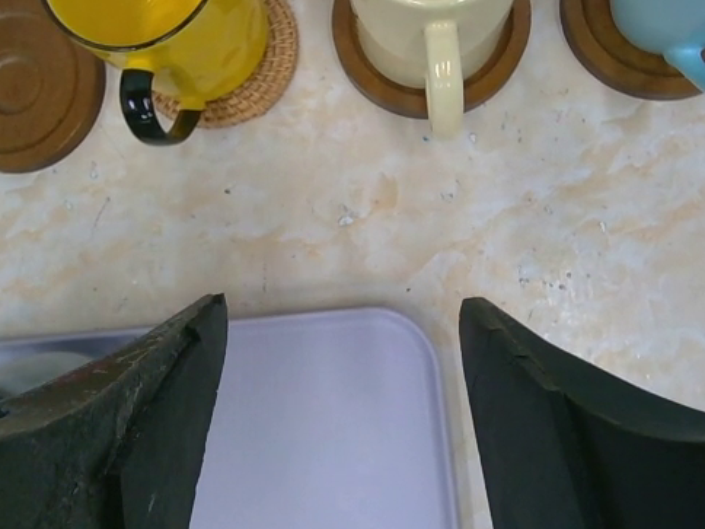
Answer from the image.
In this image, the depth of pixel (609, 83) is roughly 30 centimetres.
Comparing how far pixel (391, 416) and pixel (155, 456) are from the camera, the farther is pixel (391, 416).
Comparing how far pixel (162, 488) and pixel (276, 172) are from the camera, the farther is pixel (276, 172).
